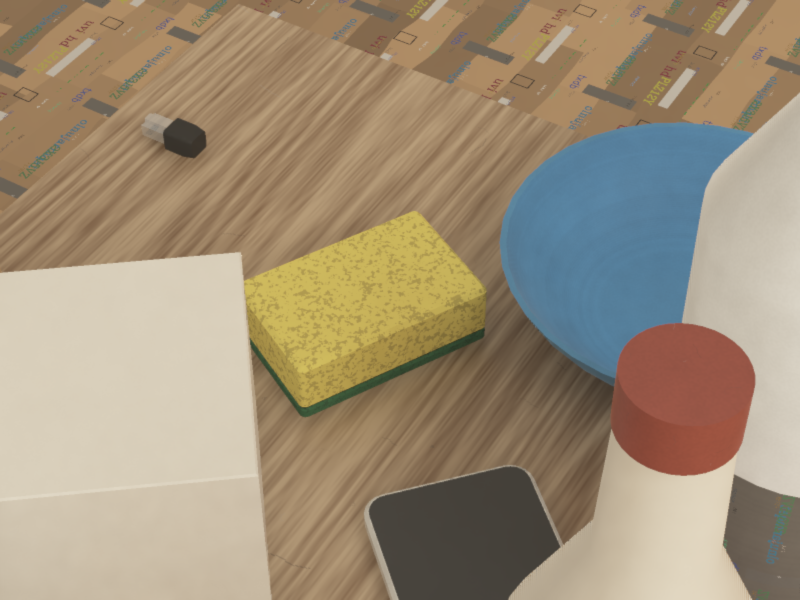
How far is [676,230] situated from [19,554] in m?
0.364

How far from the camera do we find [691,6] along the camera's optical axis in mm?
2002

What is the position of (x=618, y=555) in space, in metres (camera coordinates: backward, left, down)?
(-0.396, -0.052, 0.060)

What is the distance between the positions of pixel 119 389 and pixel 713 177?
9.76 inches

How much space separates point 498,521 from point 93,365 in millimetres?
181

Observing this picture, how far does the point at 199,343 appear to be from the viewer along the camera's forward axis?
651 millimetres

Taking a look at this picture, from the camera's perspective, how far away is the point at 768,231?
18.64 inches

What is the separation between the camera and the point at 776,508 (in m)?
0.530

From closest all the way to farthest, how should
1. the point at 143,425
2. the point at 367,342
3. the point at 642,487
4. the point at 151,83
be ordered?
the point at 642,487, the point at 143,425, the point at 367,342, the point at 151,83

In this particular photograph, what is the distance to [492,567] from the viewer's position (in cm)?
68.3

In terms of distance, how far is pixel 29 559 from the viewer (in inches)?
24.65

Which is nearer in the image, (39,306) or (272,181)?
(39,306)

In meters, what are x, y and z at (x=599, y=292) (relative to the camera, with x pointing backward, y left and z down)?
(-0.796, -0.095, -0.004)

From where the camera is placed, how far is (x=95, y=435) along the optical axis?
0.619 m

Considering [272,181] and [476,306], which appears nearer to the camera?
[476,306]

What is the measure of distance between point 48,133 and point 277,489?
3.939ft

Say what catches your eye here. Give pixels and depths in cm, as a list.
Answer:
- plug [175, 135]: 86.3 cm

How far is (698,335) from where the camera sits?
37.3 centimetres
